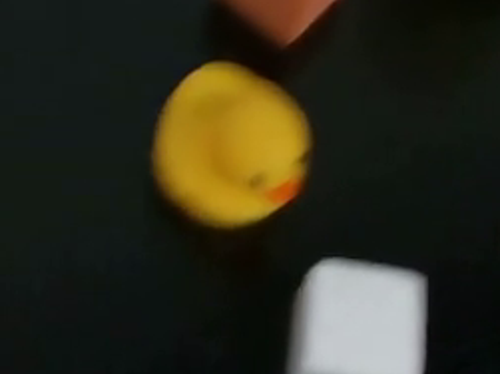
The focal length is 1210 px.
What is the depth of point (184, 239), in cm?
42.6
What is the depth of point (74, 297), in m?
0.407
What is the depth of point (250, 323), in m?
0.415
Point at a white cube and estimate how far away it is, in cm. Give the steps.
Location: (355, 357)
Edge pixels: (294, 326), (425, 341)
Span in the image = √((425 - 294)² + (341 - 326)²) = 132 px
True span ≈ 4.3 cm
Depth = focal length × true span / span in the image = 1210 × 4.3 / 132 = 39.4 cm
